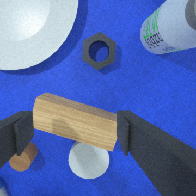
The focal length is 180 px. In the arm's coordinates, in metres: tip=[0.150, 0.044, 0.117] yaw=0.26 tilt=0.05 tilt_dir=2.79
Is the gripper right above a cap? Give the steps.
Cap: at (88, 160)
Going straight down, the gripper lands at: (79, 111)
Error right in the image ~ 0.010 m
Error up in the image ~ -0.075 m
Image right, in the arm's axes = (cos(yaw), sin(yaw)) = (cos(0.26), sin(0.26)) = (0.966, 0.257)
Image up, in the arm's axes = (-sin(yaw), cos(yaw)) = (-0.257, 0.966)
Move = error right * image right + error up * image up = 0.010 * (0.966, 0.257) + (-0.075) * (-0.257, 0.966) = (0.029, -0.070) m
Target = tip + move = (0.150, 0.044) + (0.029, -0.070) = (0.179, -0.026) m
Length of the move = sqrt(0.029**2 + (-0.070)**2) = 0.076 m
Lined up (within 0.02 m)? 0.076 >= 0.02, so no
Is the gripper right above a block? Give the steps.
Block: at (75, 121)
Going straight down, the gripper lands at: (79, 111)
Error right in the image ~ -0.005 m
Error up in the image ~ -0.011 m
Image right, in the arm's axes = (cos(yaw), sin(yaw)) = (cos(0.26), sin(0.26)) = (0.966, 0.257)
Image up, in the arm's axes = (-sin(yaw), cos(yaw)) = (-0.257, 0.966)
Move = error right * image right + error up * image up = -0.005 * (0.966, 0.257) + (-0.011) * (-0.257, 0.966) = (-0.002, -0.012) m
Target = tip + move = (0.150, 0.044) + (-0.002, -0.012) = (0.148, 0.032) m
Length of the move = sqrt((-0.002)**2 + (-0.012)**2) = 0.012 m
Lined up (within 0.02 m)? 0.012 < 0.02, so yes
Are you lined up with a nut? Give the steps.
Nut: at (100, 40)
Going straight down, the gripper lands at: (79, 111)
Error right in the image ~ 0.023 m
Error up in the image ~ 0.080 m
Image right, in the arm's axes = (cos(yaw), sin(yaw)) = (cos(0.26), sin(0.26)) = (0.966, 0.257)
Image up, in the arm's axes = (-sin(yaw), cos(yaw)) = (-0.257, 0.966)
Move = error right * image right + error up * image up = 0.023 * (0.966, 0.257) + 0.080 * (-0.257, 0.966) = (0.002, 0.083) m
Target = tip + move = (0.150, 0.044) + (0.002, 0.083) = (0.152, 0.127) m
Length of the move = sqrt(0.002**2 + 0.083**2) = 0.083 m
Lined up (within 0.02 m)? 0.083 >= 0.02, so no
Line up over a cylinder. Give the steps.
Cylinder: at (24, 158)
Going straight down, the gripper lands at: (79, 111)
Error right in the image ~ -0.071 m
Error up in the image ~ -0.064 m
Image right, in the arm's axes = (cos(yaw), sin(yaw)) = (cos(0.26), sin(0.26)) = (0.966, 0.257)
Image up, in the arm's axes = (-sin(yaw), cos(yaw)) = (-0.257, 0.966)
Move = error right * image right + error up * image up = -0.071 * (0.966, 0.257) + (-0.064) * (-0.257, 0.966) = (-0.052, -0.080) m
Target = tip + move = (0.150, 0.044) + (-0.052, -0.080) = (0.098, -0.036) m
Length of the move = sqrt((-0.052)**2 + (-0.080)**2) = 0.095 m
Lined up already (within 0.02 m)? 0.095 >= 0.02, so no
